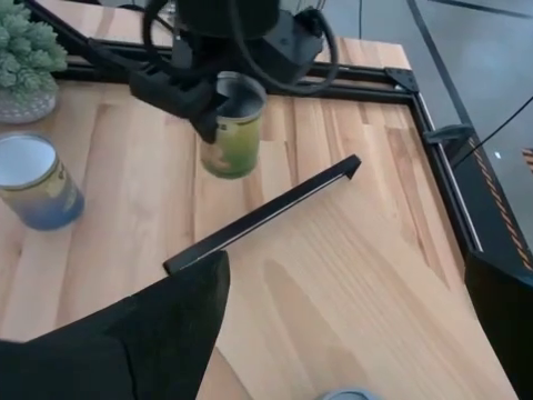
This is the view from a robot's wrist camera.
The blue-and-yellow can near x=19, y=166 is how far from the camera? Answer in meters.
approx. 0.352 meters

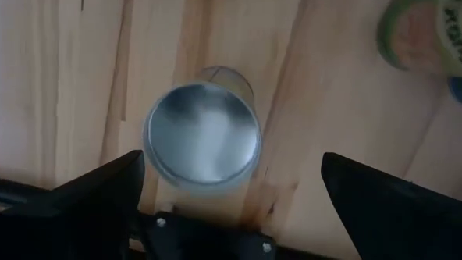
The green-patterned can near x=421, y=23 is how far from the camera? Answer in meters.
approx. 0.155 meters

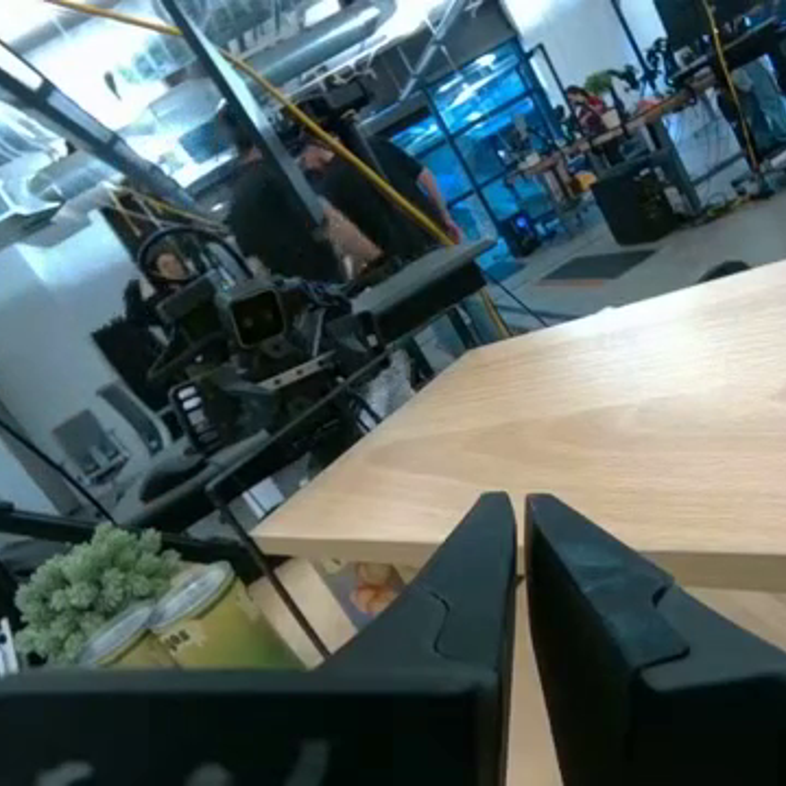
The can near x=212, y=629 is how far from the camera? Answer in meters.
approx. 0.483 meters

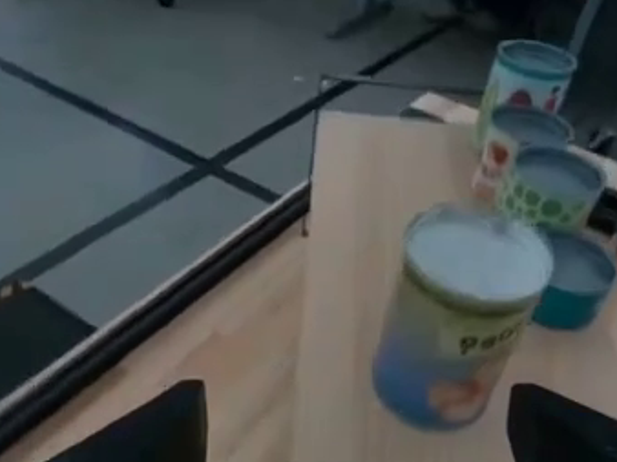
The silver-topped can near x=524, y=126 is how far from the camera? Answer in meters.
approx. 0.443 meters

